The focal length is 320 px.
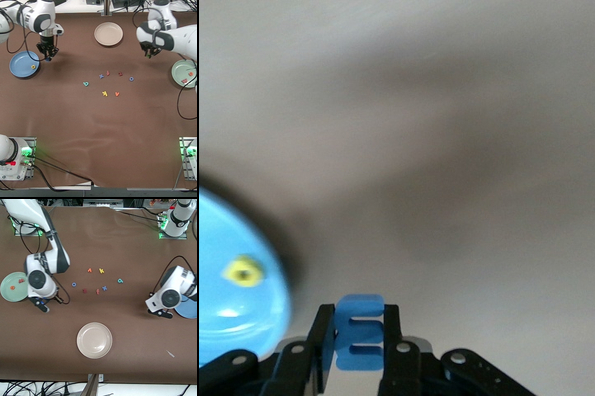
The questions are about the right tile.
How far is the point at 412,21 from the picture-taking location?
17.1 centimetres

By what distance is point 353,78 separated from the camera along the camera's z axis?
185 mm

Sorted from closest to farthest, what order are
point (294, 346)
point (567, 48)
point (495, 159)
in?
point (294, 346)
point (567, 48)
point (495, 159)

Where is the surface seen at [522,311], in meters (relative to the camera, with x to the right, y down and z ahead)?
(0.101, 0.092, 0.264)

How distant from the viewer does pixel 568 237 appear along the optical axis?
230 mm

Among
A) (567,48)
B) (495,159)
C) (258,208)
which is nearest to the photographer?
(567,48)

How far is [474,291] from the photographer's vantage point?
256 mm

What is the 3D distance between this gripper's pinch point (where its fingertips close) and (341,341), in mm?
17

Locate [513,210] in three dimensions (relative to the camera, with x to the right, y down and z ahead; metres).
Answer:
(0.079, 0.009, 0.221)

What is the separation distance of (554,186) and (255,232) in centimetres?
20.2

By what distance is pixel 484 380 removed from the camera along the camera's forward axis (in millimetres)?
98

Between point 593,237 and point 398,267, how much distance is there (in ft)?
0.454

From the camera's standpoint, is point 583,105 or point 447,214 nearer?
point 583,105

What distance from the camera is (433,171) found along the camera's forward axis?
0.690 feet

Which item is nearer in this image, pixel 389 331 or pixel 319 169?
pixel 389 331

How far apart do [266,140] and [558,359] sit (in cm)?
30.3

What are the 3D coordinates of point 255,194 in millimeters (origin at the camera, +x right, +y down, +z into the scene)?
(-101, -3, 222)

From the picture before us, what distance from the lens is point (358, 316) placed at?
14.7cm

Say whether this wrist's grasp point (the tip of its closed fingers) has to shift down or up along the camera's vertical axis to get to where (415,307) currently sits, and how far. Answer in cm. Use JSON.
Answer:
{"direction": "down", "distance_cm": 2.7}

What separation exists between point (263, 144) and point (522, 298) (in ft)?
0.741

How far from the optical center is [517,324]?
27.1 cm

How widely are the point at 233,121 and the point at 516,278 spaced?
0.753 ft

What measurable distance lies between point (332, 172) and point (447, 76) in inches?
3.67

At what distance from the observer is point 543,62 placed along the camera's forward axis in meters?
0.178

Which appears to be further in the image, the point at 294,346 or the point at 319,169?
the point at 319,169

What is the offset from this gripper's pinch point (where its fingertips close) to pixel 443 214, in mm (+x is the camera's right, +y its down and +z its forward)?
(52, -53, 62)

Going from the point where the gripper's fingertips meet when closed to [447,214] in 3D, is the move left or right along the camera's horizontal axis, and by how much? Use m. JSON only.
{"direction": "right", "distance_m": 0.055}
